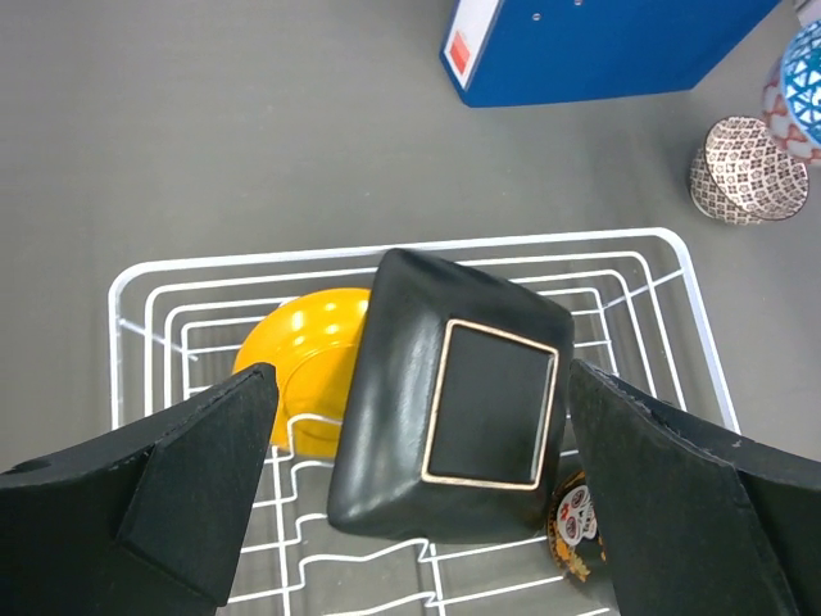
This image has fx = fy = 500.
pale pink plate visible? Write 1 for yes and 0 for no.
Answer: 0
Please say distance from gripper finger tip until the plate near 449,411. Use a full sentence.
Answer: The distance separating the plate near 449,411 from the fingertips is 0.178 m.
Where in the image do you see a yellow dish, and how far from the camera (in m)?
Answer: 302,353, 0.324 m
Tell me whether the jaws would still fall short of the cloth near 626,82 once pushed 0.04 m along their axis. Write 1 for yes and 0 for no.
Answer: I'd need a view that shows the cloth, and this one doesn't.
